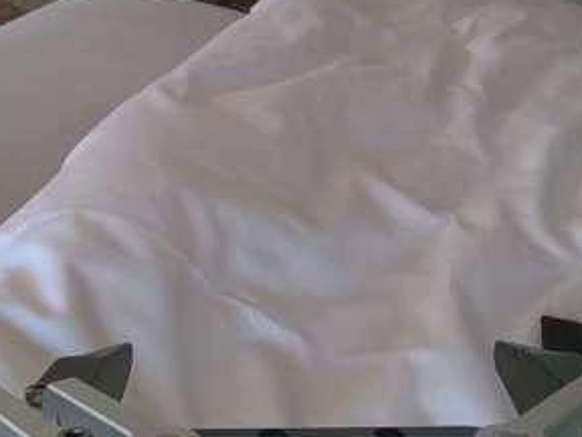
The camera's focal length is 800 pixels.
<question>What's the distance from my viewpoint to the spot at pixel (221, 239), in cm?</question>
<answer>45.1 centimetres.</answer>
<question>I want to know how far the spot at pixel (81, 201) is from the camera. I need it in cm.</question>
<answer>42.8 centimetres.</answer>
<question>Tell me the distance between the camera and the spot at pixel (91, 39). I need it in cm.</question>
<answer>134.4 centimetres.</answer>
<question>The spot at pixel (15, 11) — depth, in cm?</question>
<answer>280.1 centimetres.</answer>
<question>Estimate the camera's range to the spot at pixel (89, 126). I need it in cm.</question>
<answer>103.0 centimetres.</answer>
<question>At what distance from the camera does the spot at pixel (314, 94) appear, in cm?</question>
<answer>71.8 centimetres.</answer>
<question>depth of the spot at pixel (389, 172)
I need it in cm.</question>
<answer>63.1 centimetres.</answer>
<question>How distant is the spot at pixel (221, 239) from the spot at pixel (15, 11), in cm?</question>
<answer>264.5 centimetres.</answer>
